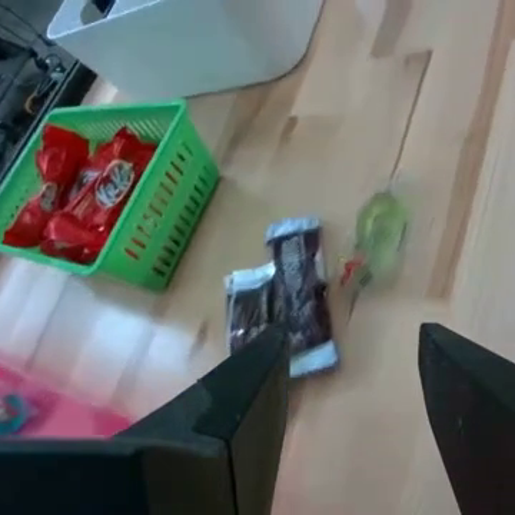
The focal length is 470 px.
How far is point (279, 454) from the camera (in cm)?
9.2
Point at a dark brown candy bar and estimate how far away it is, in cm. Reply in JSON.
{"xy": [295, 235], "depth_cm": 24.1}
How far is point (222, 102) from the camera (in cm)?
34.7
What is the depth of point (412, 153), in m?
0.245
